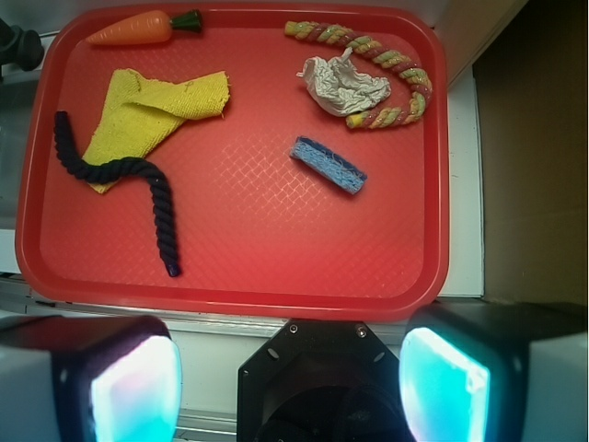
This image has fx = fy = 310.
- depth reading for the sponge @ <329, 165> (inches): 10.6
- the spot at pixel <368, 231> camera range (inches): 11.3
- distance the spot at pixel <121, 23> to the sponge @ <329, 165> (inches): 10.7
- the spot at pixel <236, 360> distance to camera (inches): 11.3
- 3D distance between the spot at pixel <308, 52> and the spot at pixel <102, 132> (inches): 9.0
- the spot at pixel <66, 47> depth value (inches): 12.5
